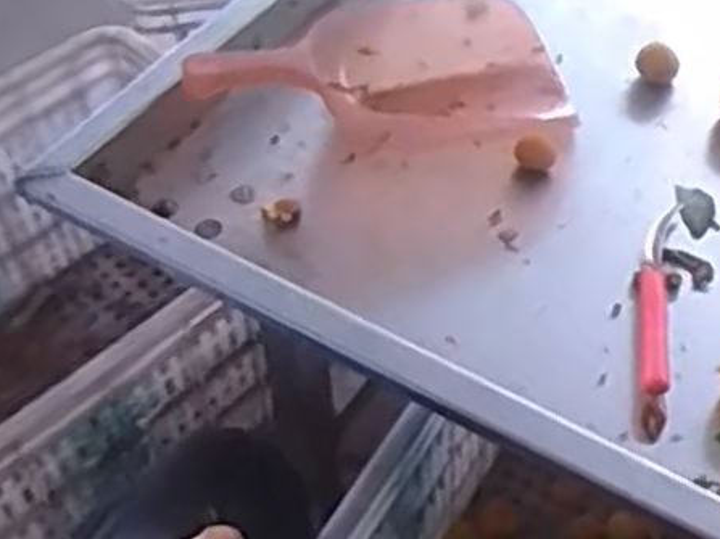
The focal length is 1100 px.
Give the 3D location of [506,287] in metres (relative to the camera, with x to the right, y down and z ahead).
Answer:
(0.104, 0.012, 0.767)

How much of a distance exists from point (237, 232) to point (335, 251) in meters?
0.079

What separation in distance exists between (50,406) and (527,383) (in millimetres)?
383

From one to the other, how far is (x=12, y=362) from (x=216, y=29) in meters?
0.504

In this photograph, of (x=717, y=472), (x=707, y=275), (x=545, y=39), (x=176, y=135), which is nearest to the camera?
(x=717, y=472)

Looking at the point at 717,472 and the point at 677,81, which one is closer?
the point at 717,472

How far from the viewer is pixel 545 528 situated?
105.4 centimetres

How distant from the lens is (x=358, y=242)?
0.836 metres

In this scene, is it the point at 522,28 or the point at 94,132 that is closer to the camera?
the point at 94,132

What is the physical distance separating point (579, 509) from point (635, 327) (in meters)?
0.428

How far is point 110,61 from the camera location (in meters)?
1.188

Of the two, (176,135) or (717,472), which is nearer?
(717,472)

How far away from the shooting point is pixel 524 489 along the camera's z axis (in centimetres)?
111.2

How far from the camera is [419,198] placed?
84.8cm

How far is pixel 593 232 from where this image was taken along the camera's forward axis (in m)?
0.787

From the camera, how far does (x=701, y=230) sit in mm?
784

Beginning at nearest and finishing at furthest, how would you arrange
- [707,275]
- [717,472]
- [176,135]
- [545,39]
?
[717,472], [707,275], [176,135], [545,39]

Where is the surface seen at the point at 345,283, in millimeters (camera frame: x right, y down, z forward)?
(-9, 10, 818)

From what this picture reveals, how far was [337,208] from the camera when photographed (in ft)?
2.807

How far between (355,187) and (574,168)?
17.1 cm

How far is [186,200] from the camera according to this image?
83.0 centimetres

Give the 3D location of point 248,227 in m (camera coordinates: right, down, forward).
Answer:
(-0.078, -0.031, 0.804)

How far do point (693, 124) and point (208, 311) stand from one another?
17.47 inches
